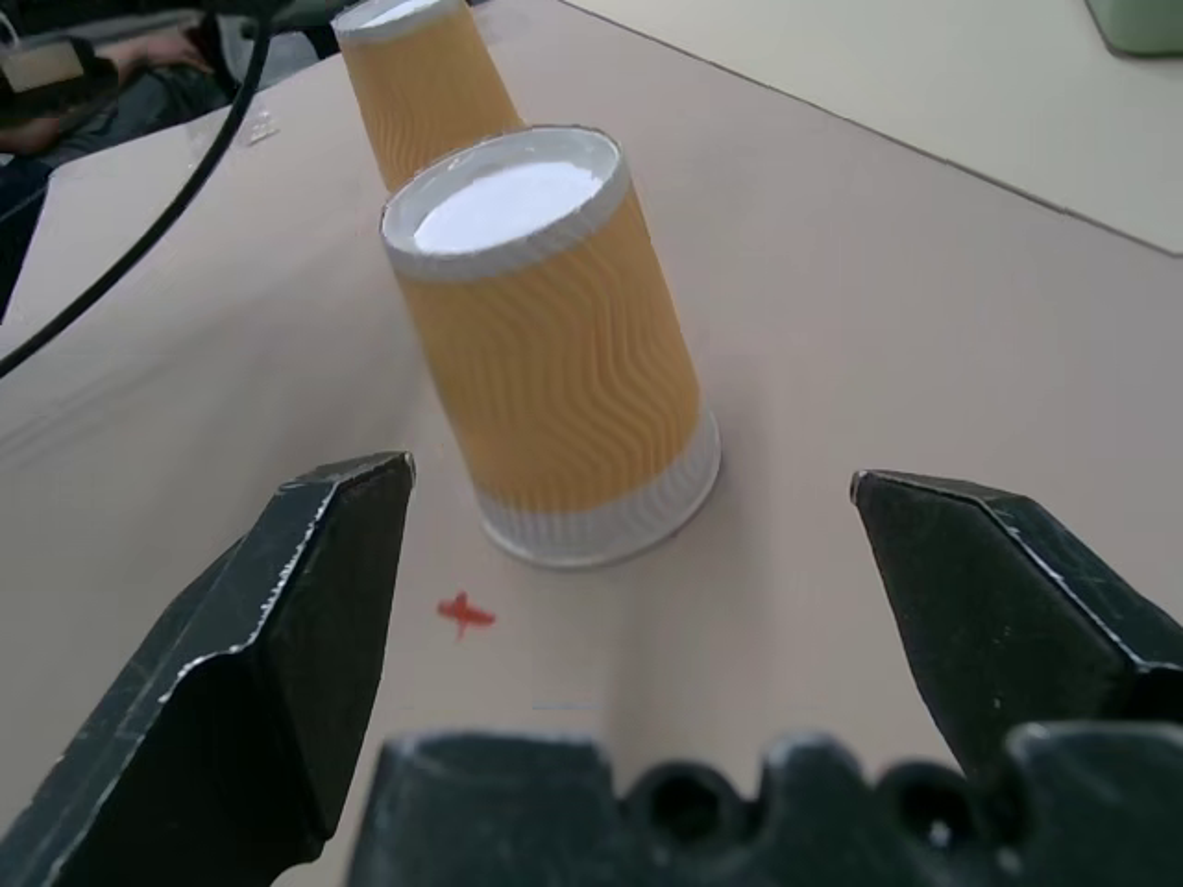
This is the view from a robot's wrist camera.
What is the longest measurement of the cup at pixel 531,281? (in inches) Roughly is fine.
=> 4
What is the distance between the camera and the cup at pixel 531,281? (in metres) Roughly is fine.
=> 0.14
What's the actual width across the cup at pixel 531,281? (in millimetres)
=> 59
